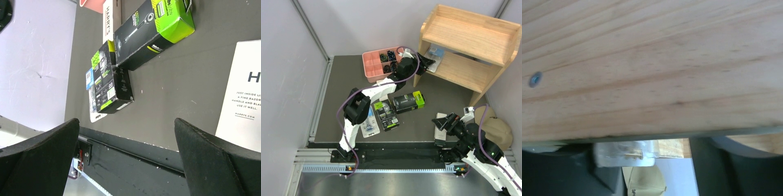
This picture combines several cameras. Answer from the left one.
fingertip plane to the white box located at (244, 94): 4.9 cm
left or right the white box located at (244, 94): right
